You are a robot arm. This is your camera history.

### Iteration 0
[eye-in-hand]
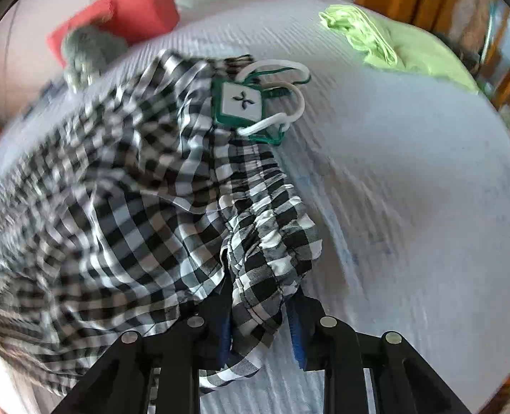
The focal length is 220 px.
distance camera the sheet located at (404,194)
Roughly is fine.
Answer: 139 millimeters
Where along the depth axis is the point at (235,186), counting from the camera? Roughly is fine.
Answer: 133 millimeters
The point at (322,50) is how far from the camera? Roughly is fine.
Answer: 215 millimeters
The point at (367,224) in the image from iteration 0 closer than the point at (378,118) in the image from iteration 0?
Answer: yes

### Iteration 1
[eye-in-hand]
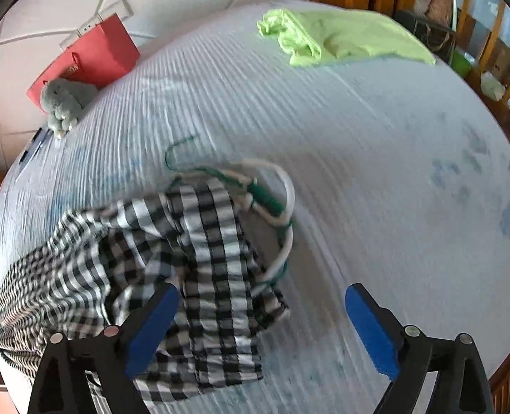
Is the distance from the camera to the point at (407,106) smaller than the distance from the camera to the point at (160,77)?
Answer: yes

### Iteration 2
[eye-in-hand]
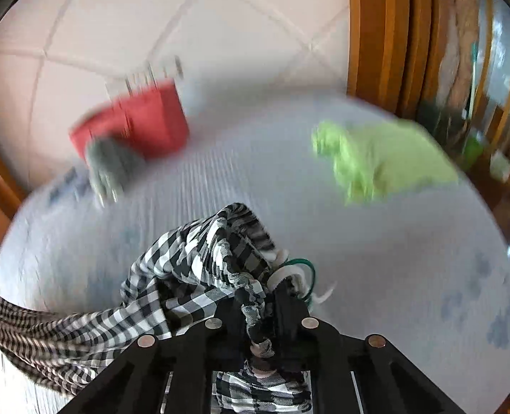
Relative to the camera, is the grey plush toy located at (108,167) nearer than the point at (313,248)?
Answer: no
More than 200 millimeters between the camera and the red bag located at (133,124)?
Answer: yes
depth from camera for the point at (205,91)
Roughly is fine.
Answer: 641 millimeters
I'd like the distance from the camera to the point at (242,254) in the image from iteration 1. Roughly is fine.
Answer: 142 millimeters
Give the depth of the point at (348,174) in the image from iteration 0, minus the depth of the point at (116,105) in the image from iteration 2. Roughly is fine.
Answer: -267 millimeters

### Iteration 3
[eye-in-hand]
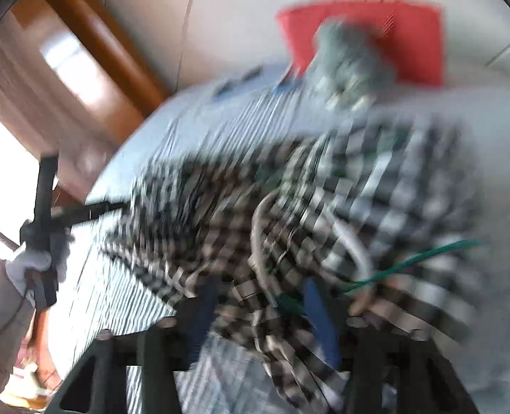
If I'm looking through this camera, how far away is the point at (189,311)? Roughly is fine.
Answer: 78 millimeters
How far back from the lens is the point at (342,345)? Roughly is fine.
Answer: 57 millimeters
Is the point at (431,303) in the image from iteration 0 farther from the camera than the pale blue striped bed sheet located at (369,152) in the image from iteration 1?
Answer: no
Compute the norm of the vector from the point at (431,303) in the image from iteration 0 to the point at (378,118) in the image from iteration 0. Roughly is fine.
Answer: 161 millimeters
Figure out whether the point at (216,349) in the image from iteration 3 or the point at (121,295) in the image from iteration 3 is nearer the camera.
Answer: the point at (216,349) in the image from iteration 3
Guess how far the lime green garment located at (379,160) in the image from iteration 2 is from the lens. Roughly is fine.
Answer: 334 millimeters
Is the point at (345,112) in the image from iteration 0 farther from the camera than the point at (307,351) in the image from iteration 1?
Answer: yes
